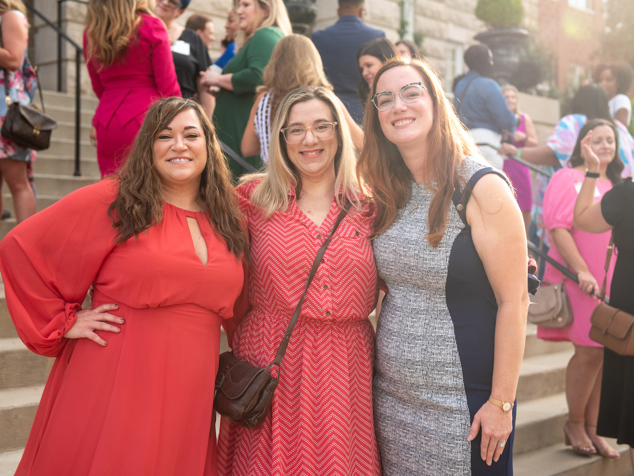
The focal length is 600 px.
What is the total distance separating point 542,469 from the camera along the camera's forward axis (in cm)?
388

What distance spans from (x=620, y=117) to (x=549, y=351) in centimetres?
286

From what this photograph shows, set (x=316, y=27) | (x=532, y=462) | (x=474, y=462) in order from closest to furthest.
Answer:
(x=474, y=462), (x=532, y=462), (x=316, y=27)

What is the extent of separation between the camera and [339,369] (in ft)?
8.17

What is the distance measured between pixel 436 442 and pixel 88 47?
127 inches

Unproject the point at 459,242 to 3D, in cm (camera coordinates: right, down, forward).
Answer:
(54, 2, 229)

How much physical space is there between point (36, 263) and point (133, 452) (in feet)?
2.61

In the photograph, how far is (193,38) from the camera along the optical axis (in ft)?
17.5

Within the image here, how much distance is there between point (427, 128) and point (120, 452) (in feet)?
5.66

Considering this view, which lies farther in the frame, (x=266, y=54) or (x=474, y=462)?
(x=266, y=54)

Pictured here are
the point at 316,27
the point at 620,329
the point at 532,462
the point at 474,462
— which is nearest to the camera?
the point at 474,462

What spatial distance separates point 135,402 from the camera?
7.41 ft

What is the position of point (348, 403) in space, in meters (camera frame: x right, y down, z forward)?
(0.13, 0.68, 2.47)

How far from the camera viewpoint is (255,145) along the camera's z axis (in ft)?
13.7

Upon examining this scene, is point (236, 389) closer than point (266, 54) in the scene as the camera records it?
Yes

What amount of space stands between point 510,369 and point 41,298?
1.80 m

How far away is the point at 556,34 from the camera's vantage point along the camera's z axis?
2096 centimetres

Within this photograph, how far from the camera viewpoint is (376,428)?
258 centimetres

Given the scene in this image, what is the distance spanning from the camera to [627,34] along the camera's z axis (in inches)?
810

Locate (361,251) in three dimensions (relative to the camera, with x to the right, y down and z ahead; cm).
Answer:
(19, 6, 256)

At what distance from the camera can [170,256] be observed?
2304 millimetres

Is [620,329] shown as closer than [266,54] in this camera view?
Yes

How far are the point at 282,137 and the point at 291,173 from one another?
0.64 ft
